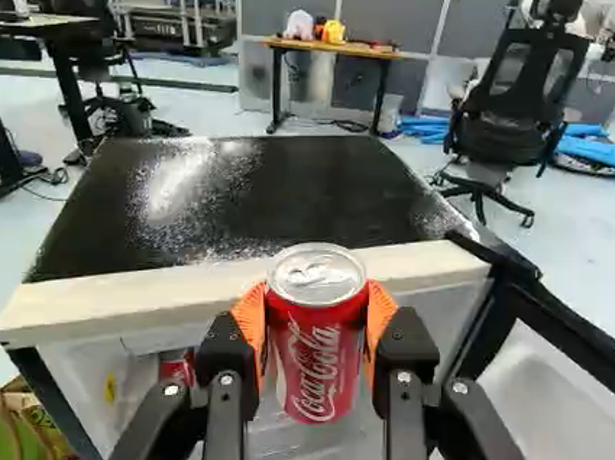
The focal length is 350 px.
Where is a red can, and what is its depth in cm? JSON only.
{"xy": [317, 281], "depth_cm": 18.3}
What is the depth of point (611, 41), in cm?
204.1
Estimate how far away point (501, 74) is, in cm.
169.3
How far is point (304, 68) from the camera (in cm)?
312.3
